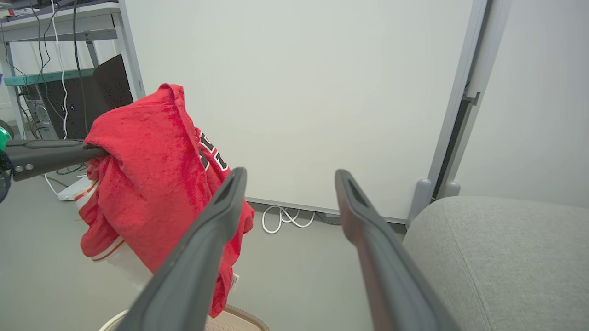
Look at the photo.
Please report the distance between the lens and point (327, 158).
29 inches, roughly.

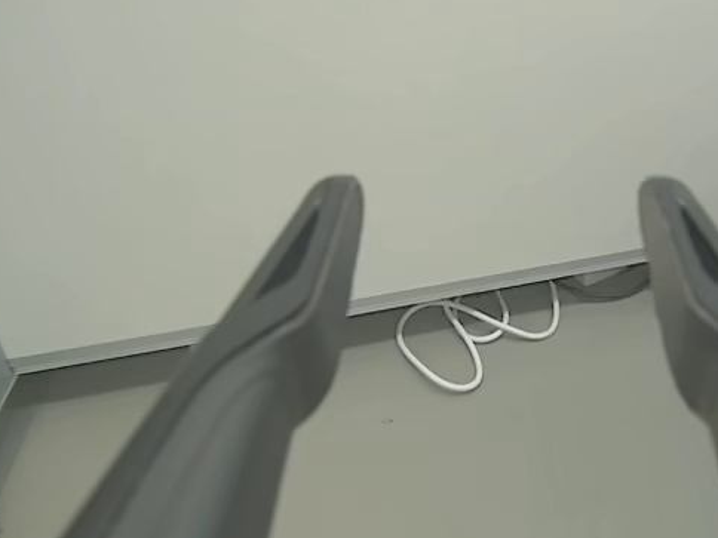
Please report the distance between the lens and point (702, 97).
29 inches, roughly.

